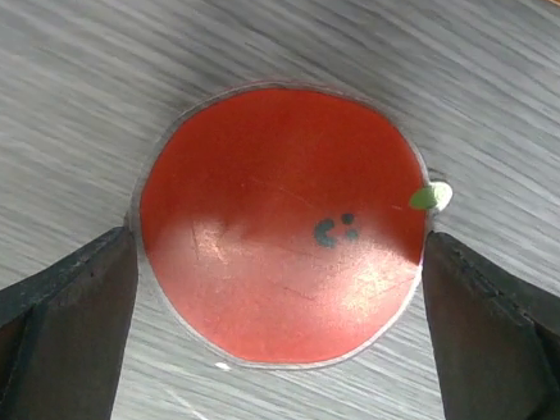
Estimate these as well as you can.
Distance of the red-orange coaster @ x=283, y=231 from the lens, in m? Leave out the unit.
0.147
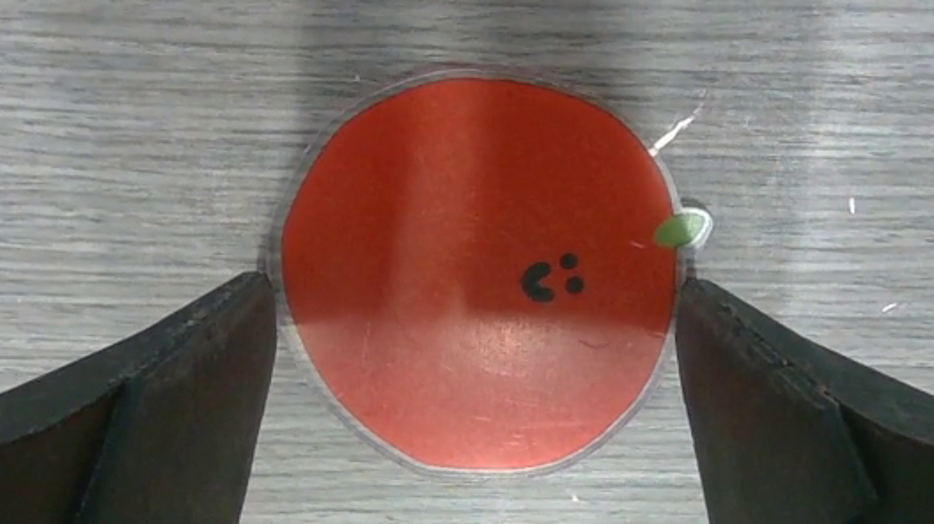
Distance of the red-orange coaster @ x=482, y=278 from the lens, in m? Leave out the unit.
0.148
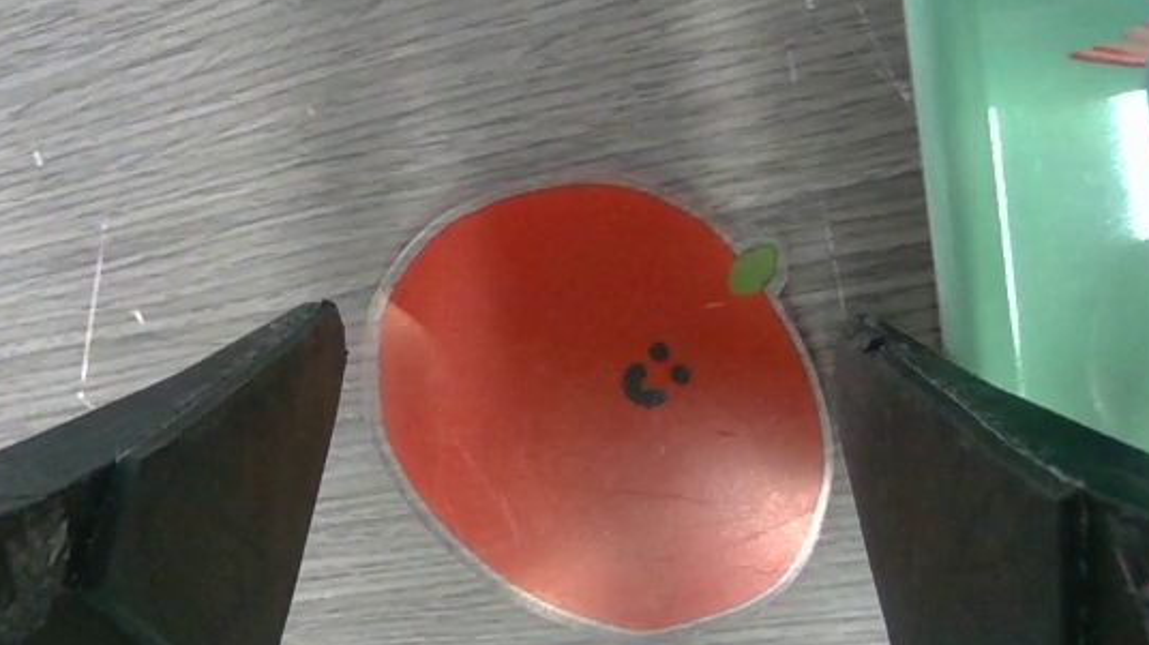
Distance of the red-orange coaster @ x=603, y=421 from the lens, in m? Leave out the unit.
0.163
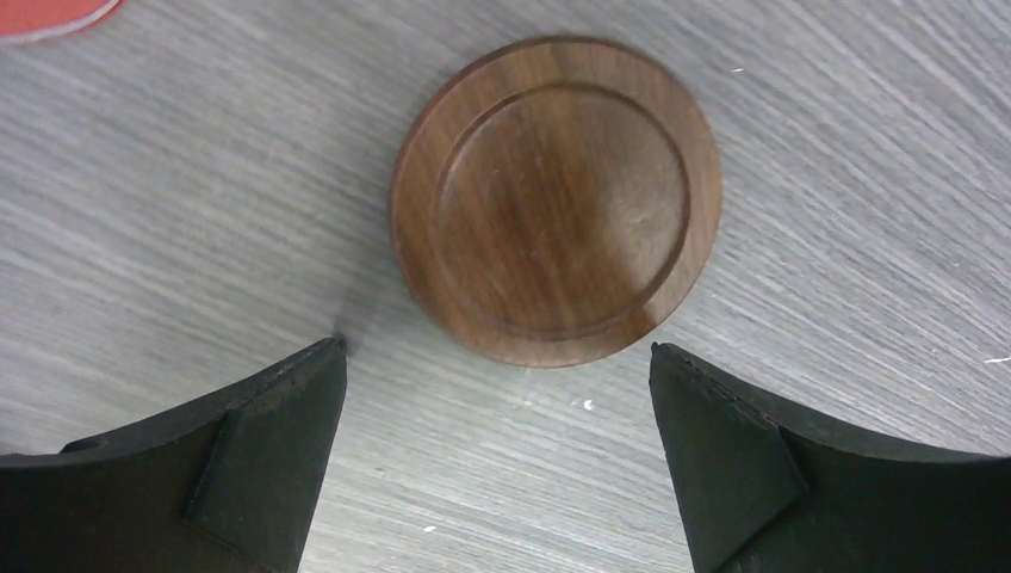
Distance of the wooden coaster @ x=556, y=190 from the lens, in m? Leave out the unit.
0.135
